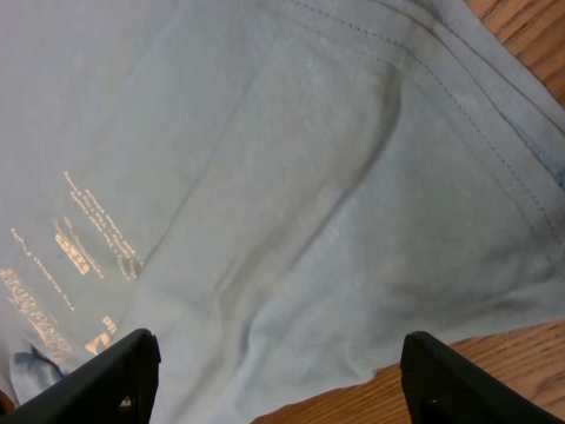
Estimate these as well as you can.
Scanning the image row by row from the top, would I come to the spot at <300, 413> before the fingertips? no
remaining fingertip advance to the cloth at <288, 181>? ~4.4in
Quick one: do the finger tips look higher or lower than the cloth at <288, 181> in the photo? lower
